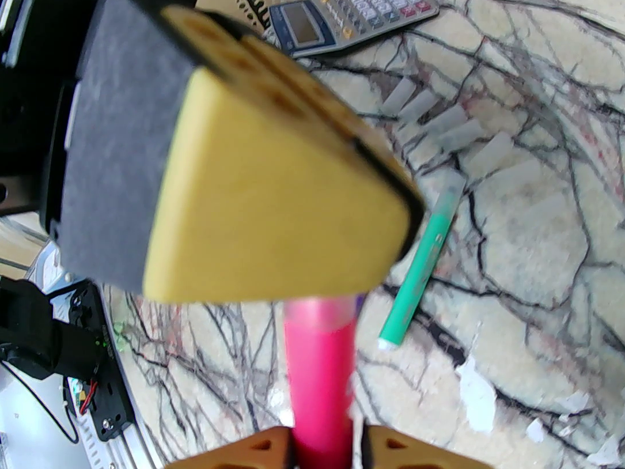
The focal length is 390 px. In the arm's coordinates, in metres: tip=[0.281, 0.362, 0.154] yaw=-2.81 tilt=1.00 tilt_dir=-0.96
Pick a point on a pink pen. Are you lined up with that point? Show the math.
Pink pen: at (319, 326)
Where the gripper would land, going straight down: (339, 412)
Offset right in the image: about 0.010 m, after correcting for the viewing angle (in raw pixels, the point is left of the landing spot)
Offset up in the image: about 0.018 m
Image right, in the arm's axes = (cos(yaw), sin(yaw)) = (cos(-2.81), sin(-2.81)) = (-0.946, -0.326)
Image up, in the arm's axes = (-sin(yaw), cos(yaw)) = (0.326, -0.946)
Move = offset right * image right + offset up * image up = 0.010 * (-0.946, -0.326) + 0.018 * (0.326, -0.946) = (-0.004, -0.020) m
Goal = tip + move = (0.281, 0.362) + (-0.004, -0.020) = (0.277, 0.342) m
Length of the move = sqrt((-0.004)^2 + (-0.020)^2) = 0.02040 m
Lined up (within 0.02 m)? 0.02040 >= 0.02, so no
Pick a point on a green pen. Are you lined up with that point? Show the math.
Green pen: at (406, 301)
Where the gripper would land, going straight down: (339, 412)
Offset right in the image: about -0.011 m, after correcting for the viewing angle (in raw pixels, the point is right of the landing spot)
Offset up in the image: about 0.065 m
Image right, in the arm's axes = (cos(yaw), sin(yaw)) = (cos(-2.81), sin(-2.81)) = (-0.946, -0.326)
Image up, in the arm's axes = (-sin(yaw), cos(yaw)) = (0.326, -0.946)
Move = offset right * image right + offset up * image up = -0.011 * (-0.946, -0.326) + 0.065 * (0.326, -0.946) = (0.032, -0.058) m
Goal = tip + move = (0.281, 0.362) + (0.032, -0.058) = (0.313, 0.304) m
Length of the move = sqrt(0.032^2 + (-0.058)^2) = 0.066 m
Lined up (within 0.02 m)? 0.066 >= 0.02, so no
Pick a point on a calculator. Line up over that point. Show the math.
Calculator: at (337, 18)
Where the gripper would land, going straight down: (339, 412)
Offset right in the image: about -0.051 m
Offset up in the image: about 0.384 m
Image right, in the arm's axes = (cos(yaw), sin(yaw)) = (cos(-2.81), sin(-2.81)) = (-0.946, -0.326)
Image up, in the arm's axes = (-sin(yaw), cos(yaw)) = (0.326, -0.946)
Move = offset right * image right + offset up * image up = -0.051 * (-0.946, -0.326) + 0.384 * (0.326, -0.946) = (0.173, -0.347) m
Goal = tip + move = (0.281, 0.362) + (0.173, -0.347) = (0.454, 0.015) m
Length of the move = sqrt(0.173^2 + (-0.347)^2) = 0.388 m
Lined up before the move (within 0.02 m)? 0.388 >= 0.02, so no
